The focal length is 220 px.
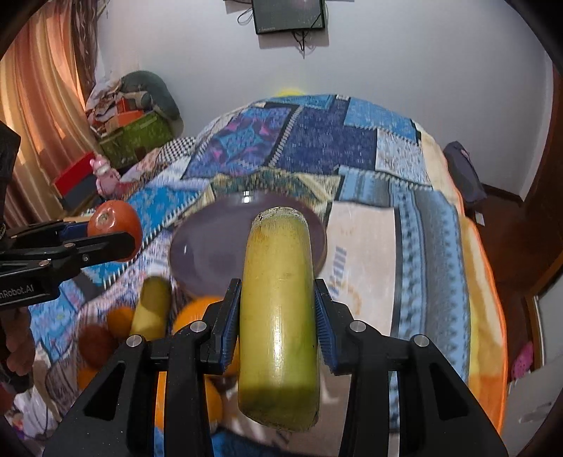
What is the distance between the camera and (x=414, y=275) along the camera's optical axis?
0.599 feet

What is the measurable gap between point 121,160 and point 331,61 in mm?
1561

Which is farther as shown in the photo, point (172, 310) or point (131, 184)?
point (131, 184)

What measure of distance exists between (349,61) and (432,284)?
1.300 metres

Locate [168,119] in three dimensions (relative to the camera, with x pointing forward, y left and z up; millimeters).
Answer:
(1354, 807, 868)

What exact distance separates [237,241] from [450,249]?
0.260 meters

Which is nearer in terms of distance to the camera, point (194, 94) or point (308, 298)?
point (308, 298)

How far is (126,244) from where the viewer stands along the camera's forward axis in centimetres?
12.1

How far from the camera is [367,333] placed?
0.229 ft

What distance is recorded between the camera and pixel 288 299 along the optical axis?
0.091 meters

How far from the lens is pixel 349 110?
49.8 cm

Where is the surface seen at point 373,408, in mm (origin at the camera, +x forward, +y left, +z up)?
(39, -26, -46)

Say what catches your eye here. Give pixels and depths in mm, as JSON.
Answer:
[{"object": "tomato", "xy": [114, 221], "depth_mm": 120}, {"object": "plate", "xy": [211, 246], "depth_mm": 274}]

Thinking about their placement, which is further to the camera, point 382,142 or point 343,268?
point 382,142

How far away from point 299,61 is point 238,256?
1.280 metres

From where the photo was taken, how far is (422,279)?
177 mm

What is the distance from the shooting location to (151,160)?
918 mm

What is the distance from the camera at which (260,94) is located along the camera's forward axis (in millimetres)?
1198
